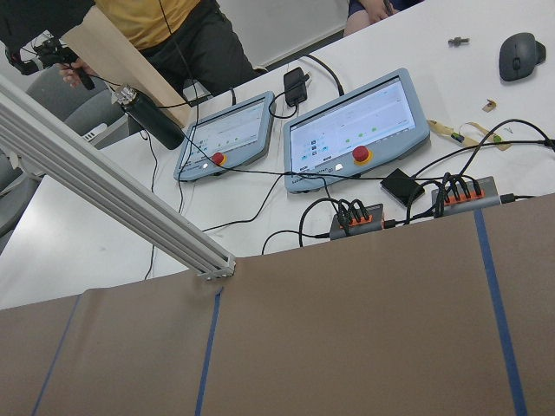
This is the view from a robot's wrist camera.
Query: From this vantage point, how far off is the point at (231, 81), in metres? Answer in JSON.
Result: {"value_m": 1.410}
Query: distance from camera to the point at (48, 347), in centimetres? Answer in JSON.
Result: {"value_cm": 81.9}
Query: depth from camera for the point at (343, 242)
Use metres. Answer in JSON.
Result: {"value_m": 0.582}
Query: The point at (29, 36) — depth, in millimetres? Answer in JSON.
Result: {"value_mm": 1046}
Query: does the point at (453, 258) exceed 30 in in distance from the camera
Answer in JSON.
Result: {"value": false}
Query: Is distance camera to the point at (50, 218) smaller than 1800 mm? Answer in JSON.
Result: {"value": true}
